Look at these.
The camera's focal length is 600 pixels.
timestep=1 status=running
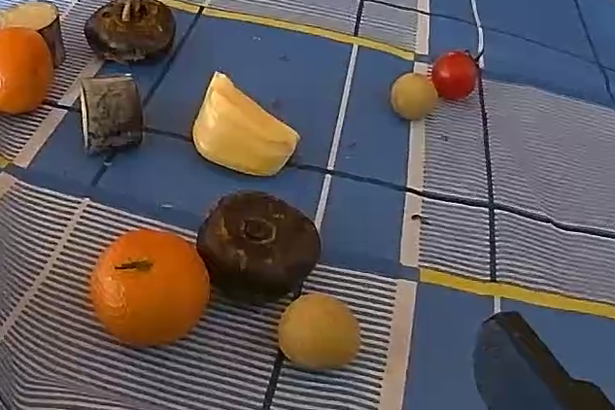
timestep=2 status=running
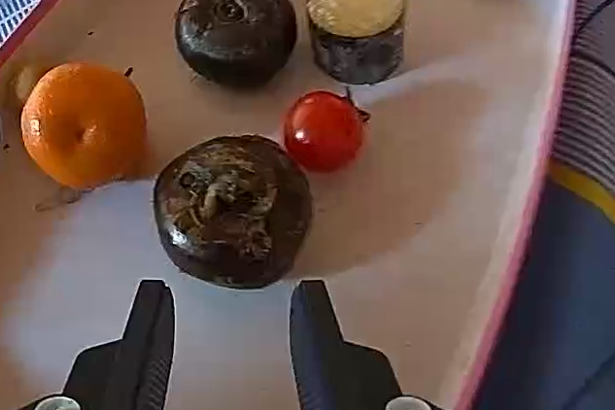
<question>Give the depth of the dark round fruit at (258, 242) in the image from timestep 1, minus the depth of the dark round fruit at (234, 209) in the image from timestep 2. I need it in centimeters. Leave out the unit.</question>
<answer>4.0</answer>
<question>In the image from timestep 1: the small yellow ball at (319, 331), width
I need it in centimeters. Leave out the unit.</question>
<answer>2.8</answer>
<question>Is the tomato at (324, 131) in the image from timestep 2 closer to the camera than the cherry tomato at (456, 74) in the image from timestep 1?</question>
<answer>Yep</answer>
